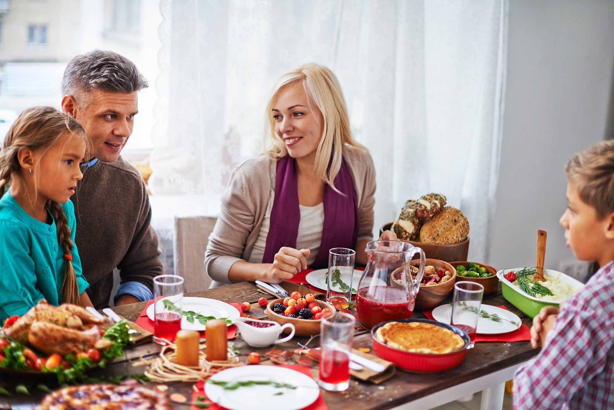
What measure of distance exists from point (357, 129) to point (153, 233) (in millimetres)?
1363

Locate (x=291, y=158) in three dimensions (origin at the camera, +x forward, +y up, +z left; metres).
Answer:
(2.26, 0.21, 0.07)

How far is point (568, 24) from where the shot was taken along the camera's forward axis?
3521mm

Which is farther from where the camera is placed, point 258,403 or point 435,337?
point 435,337

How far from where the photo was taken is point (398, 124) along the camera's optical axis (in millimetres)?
3107

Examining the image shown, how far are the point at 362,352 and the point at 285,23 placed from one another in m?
1.90

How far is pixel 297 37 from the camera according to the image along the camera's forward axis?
267cm

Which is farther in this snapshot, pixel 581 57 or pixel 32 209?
pixel 581 57

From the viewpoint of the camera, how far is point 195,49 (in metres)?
2.42

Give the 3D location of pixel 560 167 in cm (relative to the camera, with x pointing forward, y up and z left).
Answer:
(380, 28, -191)

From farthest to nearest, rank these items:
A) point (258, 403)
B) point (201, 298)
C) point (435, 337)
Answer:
1. point (201, 298)
2. point (435, 337)
3. point (258, 403)

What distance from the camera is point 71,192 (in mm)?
1513

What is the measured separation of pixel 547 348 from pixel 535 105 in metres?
2.92

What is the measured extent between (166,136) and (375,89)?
3.98ft

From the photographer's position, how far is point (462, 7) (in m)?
3.10

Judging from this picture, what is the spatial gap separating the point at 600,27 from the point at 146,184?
11.0 feet

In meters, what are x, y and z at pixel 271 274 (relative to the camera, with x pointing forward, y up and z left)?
(1.77, -0.24, 0.12)

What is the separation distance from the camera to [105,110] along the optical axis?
1.82m

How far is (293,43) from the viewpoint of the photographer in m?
2.66

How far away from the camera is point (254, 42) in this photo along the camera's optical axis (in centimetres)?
257

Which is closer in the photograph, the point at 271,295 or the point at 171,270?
the point at 271,295

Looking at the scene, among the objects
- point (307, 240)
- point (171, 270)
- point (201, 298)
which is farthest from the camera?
point (171, 270)

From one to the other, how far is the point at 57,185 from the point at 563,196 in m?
3.62
